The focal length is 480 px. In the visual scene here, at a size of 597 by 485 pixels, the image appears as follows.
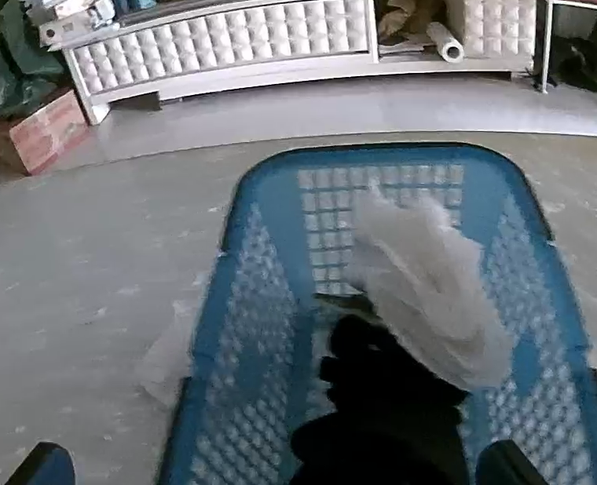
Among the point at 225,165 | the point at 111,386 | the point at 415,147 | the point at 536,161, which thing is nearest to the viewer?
the point at 415,147

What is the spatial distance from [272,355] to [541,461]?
171mm

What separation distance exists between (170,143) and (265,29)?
20.01 inches

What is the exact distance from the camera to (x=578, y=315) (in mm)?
191

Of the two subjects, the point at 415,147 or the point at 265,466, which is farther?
the point at 415,147

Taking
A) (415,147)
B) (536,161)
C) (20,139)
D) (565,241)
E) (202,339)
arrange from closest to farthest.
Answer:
(202,339)
(415,147)
(565,241)
(536,161)
(20,139)

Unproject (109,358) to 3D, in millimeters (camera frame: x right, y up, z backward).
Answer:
(-160, -96, -377)

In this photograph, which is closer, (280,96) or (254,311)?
(254,311)

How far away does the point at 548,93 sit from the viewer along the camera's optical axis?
151.6 cm

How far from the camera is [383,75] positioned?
1695 mm

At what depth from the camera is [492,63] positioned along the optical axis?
1.56m

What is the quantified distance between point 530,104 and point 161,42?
1.29 metres

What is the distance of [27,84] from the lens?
1.52 meters

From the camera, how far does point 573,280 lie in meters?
0.36

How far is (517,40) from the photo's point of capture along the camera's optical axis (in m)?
1.50

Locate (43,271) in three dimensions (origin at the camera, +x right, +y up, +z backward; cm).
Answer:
(-28.2, -2.5, -48.0)

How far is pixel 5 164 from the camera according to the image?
169.6cm

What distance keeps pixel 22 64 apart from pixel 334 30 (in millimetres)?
1114

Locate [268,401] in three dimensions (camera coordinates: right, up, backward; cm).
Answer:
(-1.8, -9.3, -27.2)

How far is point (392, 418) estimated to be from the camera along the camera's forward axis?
22.2cm

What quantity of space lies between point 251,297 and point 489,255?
164mm

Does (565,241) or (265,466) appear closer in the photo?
(265,466)

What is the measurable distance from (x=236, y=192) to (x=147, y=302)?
0.18m
